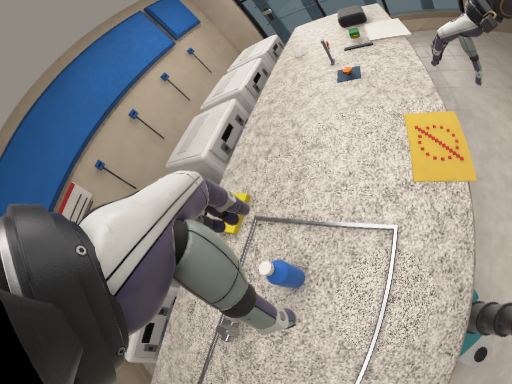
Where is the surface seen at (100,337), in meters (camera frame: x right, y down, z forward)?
(-0.035, 0.033, 0.028)

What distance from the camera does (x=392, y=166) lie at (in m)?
0.683

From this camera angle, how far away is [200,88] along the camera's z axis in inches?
130.62

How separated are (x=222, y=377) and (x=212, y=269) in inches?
37.46

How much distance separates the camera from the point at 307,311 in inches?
24.26

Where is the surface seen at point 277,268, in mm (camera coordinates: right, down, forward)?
(65, 231, 582)

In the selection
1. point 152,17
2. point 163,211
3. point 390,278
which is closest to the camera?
point 163,211

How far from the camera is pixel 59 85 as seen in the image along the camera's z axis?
1.411 m

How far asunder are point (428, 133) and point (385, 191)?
35.4cm

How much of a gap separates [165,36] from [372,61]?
10.741 feet

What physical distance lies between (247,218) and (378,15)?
8.183ft

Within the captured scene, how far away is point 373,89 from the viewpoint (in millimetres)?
924

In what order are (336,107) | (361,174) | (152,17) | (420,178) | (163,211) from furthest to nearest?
(152,17)
(336,107)
(361,174)
(420,178)
(163,211)

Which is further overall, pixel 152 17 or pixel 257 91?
pixel 152 17

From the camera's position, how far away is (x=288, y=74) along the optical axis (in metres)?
1.564

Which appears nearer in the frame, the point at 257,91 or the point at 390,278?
the point at 390,278

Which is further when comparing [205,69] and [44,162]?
[205,69]

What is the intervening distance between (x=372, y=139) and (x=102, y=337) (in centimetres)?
99.0

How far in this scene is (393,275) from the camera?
1.670 ft

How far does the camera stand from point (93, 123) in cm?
188.0

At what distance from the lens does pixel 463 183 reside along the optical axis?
1.511 ft

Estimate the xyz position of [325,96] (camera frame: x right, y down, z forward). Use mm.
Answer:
(437, -600, 1130)

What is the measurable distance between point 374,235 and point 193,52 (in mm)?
3955
